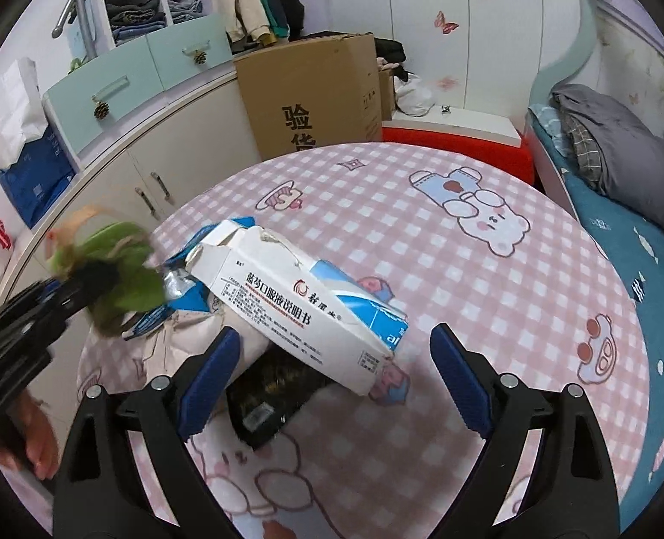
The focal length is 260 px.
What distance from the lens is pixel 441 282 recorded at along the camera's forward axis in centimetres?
18.3

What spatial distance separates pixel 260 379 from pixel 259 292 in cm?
6.3

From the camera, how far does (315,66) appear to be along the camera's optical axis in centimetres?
64.0

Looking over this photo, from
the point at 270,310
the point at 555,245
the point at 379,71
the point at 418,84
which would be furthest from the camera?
the point at 418,84

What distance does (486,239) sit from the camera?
7.81 inches

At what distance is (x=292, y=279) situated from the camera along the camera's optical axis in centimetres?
10.8

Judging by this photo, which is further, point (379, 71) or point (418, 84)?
point (418, 84)

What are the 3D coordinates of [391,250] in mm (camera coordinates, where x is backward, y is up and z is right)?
(-209, 16, 48)

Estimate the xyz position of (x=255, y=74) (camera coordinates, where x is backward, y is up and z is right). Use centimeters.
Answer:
(-70.7, 67.4, -27.2)

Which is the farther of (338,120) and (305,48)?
(338,120)

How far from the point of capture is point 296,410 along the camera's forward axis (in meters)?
0.14

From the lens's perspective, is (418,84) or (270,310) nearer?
(270,310)

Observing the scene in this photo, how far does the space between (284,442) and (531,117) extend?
1.61m

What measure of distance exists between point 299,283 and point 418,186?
7.88 inches

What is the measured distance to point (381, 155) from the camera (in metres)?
0.30

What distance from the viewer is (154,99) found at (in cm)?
58.2

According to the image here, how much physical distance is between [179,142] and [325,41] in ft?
1.79

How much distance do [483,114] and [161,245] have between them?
4.944ft

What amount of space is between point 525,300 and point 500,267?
0.116ft

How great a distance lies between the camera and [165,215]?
69.4 cm

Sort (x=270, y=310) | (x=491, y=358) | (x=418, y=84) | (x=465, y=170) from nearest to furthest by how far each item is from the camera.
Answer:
(x=270, y=310) < (x=491, y=358) < (x=465, y=170) < (x=418, y=84)

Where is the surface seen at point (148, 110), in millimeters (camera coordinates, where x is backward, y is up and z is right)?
(-580, 503, -597)

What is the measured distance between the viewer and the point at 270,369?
14.3cm
